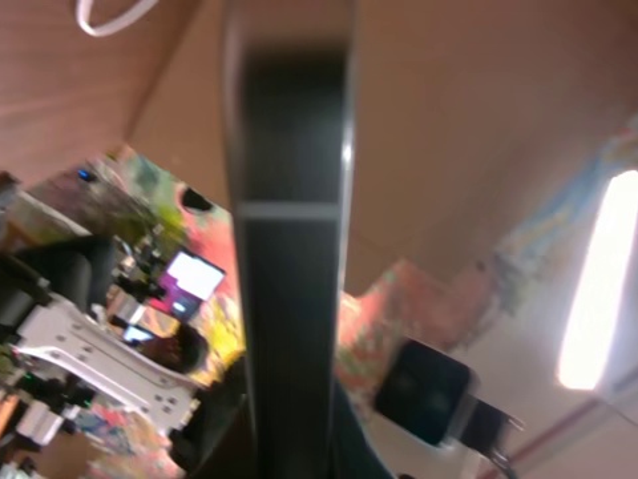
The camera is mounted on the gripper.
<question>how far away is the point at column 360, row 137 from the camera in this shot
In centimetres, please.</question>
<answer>89.2</answer>
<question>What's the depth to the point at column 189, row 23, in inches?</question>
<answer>31.6</answer>
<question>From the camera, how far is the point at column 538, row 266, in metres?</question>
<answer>2.506</answer>
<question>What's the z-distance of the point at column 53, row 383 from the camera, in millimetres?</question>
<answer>1226</answer>
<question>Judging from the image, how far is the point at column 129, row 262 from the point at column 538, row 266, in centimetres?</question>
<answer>226.4</answer>
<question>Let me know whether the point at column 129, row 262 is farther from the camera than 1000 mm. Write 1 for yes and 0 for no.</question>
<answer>1</answer>
